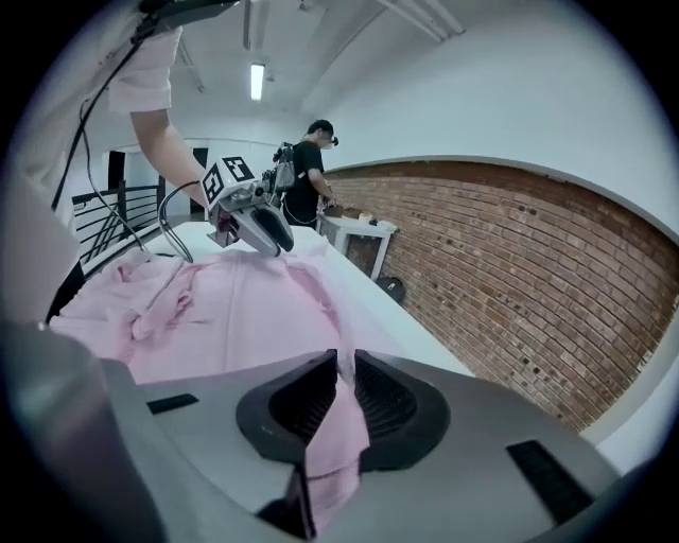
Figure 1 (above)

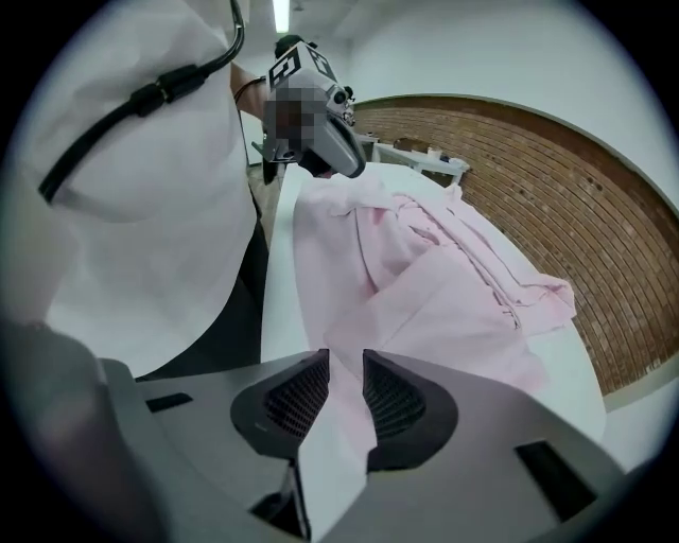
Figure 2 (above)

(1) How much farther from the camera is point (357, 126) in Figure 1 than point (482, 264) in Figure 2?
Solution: 54.8 in.
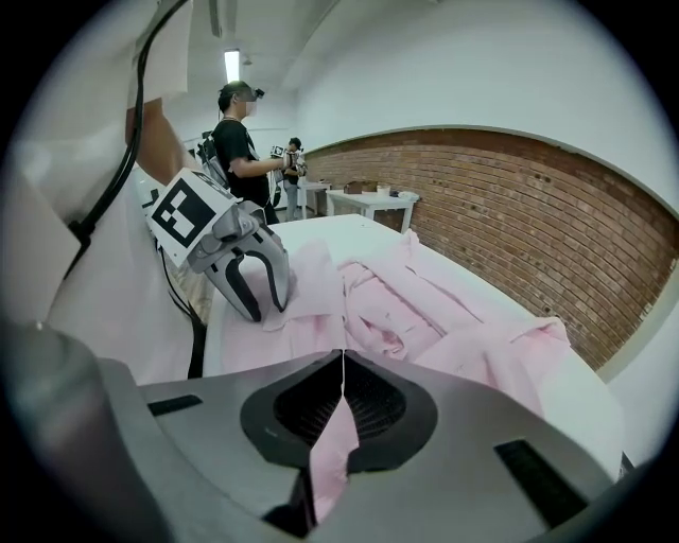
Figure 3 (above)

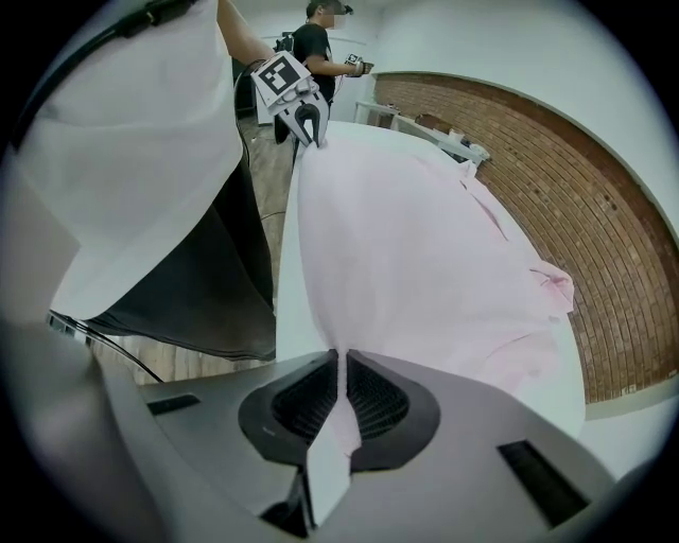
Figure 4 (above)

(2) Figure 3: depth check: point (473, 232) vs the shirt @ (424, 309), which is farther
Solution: Point (473, 232).
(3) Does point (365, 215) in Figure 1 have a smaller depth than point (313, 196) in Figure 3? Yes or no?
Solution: Yes.
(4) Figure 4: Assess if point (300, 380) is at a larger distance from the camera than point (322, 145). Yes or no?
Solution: No.
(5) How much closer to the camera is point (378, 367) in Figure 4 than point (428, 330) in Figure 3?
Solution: 5.7 in.
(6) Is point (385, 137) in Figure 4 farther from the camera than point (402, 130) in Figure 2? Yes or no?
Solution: No.
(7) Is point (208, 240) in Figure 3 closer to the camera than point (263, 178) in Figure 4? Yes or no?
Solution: Yes.
